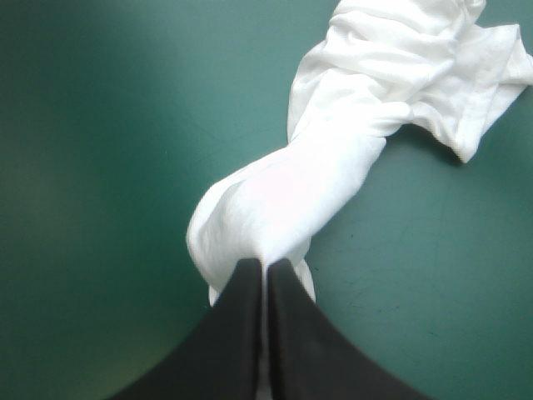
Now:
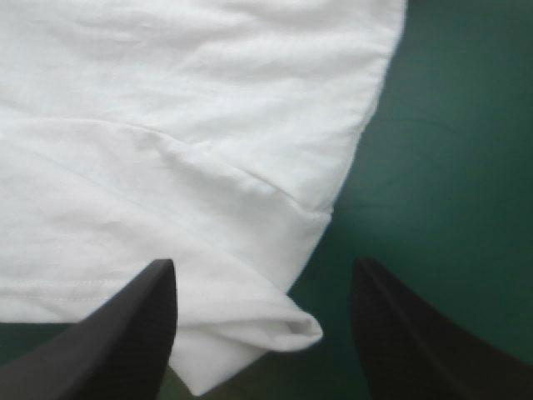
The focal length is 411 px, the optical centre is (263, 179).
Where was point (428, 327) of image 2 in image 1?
on the gripper
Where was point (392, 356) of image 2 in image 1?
on the gripper
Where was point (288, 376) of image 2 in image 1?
out of view
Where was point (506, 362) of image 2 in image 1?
on the gripper
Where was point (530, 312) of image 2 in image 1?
out of view
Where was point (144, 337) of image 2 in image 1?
on the gripper
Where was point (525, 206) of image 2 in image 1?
out of view
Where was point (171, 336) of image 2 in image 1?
on the gripper
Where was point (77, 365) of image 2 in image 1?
on the gripper
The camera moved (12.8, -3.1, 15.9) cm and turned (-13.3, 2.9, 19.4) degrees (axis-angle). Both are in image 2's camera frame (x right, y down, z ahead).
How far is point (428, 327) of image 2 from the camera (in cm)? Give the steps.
Same point in image 1: it moves with the camera, so can't triangulate
Depth by eye ~ 8.1 cm
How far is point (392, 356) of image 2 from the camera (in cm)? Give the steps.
Same point in image 1: it moves with the camera, so can't triangulate
Depth by eye ~ 8.9 cm
